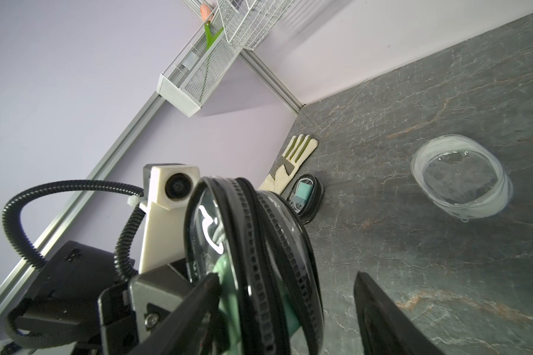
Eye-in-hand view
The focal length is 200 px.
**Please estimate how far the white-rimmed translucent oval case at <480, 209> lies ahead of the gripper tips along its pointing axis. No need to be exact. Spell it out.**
one hundred fourteen millimetres

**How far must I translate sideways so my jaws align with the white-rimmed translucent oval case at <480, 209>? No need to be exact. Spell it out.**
two hundred eight millimetres to the right

